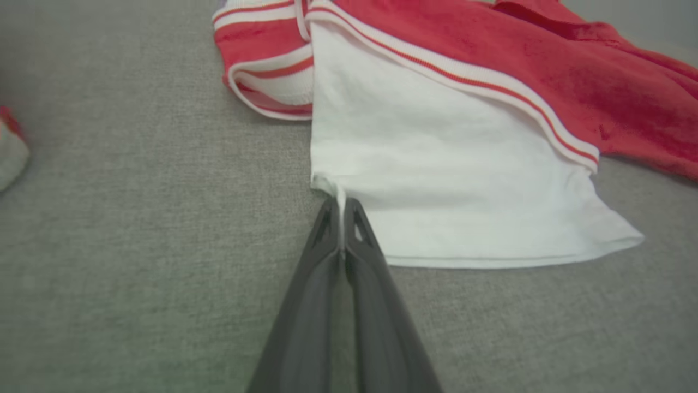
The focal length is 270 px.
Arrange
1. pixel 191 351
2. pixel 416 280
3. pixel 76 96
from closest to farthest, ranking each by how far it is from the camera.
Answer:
pixel 191 351 < pixel 416 280 < pixel 76 96

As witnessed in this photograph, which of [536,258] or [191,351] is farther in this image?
[536,258]

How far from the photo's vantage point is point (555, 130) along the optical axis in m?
0.132

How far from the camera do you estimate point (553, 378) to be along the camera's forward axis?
0.297ft

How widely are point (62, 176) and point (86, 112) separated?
0.036 meters

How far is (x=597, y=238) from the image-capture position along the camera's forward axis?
0.118m

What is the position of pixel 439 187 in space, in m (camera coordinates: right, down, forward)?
(0.039, -0.001, 0.115)

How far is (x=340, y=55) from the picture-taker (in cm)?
11.8

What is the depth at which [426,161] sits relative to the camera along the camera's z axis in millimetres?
121

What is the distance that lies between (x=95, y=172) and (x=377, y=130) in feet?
0.388

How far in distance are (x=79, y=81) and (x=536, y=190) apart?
231 mm

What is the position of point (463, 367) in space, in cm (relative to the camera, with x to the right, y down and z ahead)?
(3.8, 5.9, 8.8)

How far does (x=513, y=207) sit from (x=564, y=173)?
3.9 centimetres

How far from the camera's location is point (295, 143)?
0.123 m

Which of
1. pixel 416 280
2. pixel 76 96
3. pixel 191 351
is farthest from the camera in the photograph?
pixel 76 96

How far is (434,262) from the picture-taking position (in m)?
0.105

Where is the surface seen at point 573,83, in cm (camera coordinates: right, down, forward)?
(11.6, -5.5, 13.4)

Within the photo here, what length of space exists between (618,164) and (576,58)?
0.067 meters

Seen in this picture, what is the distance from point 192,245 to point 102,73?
0.373 ft

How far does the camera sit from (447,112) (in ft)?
0.406

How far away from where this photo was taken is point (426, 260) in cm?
10.5

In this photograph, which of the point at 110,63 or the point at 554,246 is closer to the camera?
the point at 554,246
